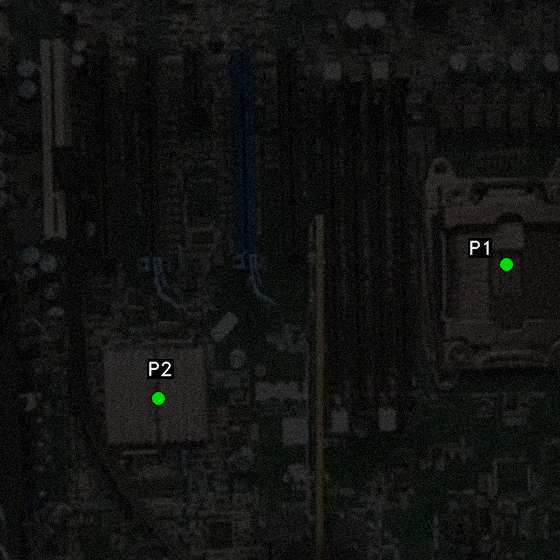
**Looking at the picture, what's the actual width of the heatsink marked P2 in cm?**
In reality, the heatsink marked P2 is 4.4 cm wide.

